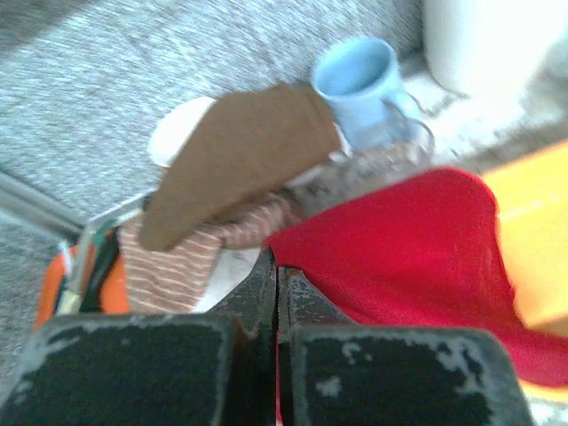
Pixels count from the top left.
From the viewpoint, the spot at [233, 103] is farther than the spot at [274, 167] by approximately 0.061m.
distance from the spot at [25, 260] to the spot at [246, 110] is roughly 0.399m
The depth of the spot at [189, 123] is 0.479m.
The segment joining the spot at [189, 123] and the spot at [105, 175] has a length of 0.176m.
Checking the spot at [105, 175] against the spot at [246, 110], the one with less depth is the spot at [246, 110].
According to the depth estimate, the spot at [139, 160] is 0.537m from the camera.
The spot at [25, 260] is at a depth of 0.505m.
